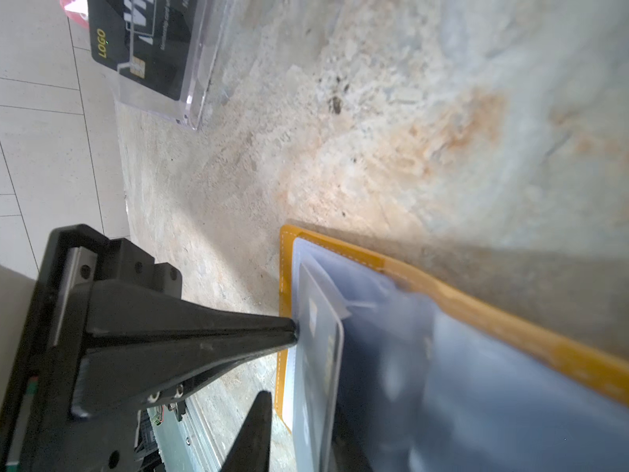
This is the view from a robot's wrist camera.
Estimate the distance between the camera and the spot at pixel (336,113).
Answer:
The spot at pixel (336,113) sits 9.8 centimetres from the camera.
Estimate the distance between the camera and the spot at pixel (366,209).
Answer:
The spot at pixel (366,209) sits 9.3 centimetres from the camera.
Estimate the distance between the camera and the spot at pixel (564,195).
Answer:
The spot at pixel (564,195) sits 5.9 centimetres from the camera.
